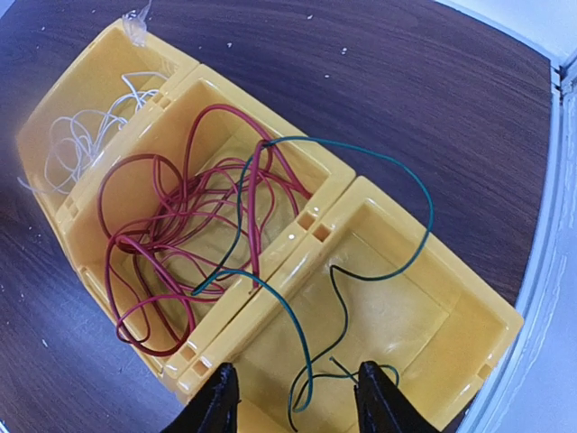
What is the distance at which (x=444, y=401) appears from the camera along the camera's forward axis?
121 millimetres

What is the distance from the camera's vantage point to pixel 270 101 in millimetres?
248

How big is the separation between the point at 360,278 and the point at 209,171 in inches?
5.33

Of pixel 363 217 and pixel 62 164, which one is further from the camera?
pixel 62 164

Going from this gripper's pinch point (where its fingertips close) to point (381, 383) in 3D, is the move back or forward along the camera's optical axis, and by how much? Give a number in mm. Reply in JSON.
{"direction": "back", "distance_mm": 17}

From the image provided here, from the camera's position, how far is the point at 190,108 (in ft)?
0.578

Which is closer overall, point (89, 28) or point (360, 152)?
point (360, 152)

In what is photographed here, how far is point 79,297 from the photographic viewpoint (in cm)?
22.8

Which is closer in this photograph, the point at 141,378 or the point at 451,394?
the point at 451,394

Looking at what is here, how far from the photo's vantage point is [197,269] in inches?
8.60

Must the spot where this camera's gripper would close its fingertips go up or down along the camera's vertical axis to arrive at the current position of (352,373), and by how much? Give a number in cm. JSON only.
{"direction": "down", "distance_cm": 5.7}

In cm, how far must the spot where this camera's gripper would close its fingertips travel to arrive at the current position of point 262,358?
12.2

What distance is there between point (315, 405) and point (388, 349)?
0.067 meters

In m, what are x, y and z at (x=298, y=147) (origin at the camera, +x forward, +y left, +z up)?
(0.151, -0.003, 0.034)

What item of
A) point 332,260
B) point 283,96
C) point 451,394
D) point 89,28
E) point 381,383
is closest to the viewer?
point 381,383

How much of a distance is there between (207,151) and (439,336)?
219 mm

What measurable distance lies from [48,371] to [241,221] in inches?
10.42

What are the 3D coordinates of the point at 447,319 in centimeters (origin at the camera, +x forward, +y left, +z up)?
(19.3, -11.2, -7.6)

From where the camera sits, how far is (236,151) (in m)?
0.235

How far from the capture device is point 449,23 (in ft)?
0.830

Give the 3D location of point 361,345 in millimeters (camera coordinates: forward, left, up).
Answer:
(198, -48, -92)

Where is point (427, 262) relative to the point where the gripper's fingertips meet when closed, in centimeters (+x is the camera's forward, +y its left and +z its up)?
(5.0, -6.6, 3.0)

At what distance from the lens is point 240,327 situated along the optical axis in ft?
0.443

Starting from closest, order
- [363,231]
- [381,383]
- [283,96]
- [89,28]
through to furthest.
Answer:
[381,383]
[363,231]
[283,96]
[89,28]

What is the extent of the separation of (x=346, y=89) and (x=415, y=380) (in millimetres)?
229

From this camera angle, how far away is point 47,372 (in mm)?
214

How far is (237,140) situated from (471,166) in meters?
0.192
